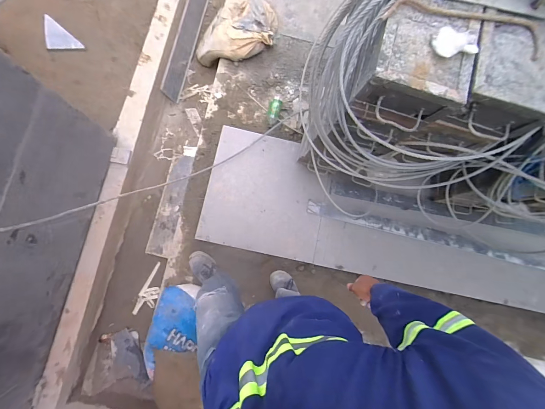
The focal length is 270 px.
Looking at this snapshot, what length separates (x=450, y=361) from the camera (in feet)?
0.83

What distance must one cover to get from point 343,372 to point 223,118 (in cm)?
140.2

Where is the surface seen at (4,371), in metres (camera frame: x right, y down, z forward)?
(-0.981, 0.608, 1.010)

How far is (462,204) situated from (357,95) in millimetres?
1081

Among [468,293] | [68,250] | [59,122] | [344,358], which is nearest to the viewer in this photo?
[344,358]

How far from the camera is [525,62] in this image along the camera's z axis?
0.61 meters

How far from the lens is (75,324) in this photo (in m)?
1.28

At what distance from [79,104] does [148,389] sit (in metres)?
1.53

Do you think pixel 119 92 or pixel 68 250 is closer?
pixel 68 250

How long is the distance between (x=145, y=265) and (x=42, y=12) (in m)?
1.51

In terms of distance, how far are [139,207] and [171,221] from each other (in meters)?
0.20

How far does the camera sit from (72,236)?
1.21 metres

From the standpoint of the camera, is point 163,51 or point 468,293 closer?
point 163,51

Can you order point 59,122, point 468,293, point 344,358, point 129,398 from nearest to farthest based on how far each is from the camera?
point 344,358
point 59,122
point 129,398
point 468,293

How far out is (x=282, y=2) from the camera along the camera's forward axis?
1.52m

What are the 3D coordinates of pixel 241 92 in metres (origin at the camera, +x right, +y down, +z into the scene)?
(-0.177, -0.634, 1.518)

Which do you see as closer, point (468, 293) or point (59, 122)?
point (59, 122)

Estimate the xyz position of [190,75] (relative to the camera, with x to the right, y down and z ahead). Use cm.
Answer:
(-51.1, -80.8, 167.5)

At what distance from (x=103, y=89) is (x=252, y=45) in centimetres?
85.8

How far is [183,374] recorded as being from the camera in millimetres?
1297

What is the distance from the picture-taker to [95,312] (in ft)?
4.58

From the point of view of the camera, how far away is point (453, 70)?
0.59m

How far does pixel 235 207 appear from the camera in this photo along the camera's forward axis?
1360 millimetres
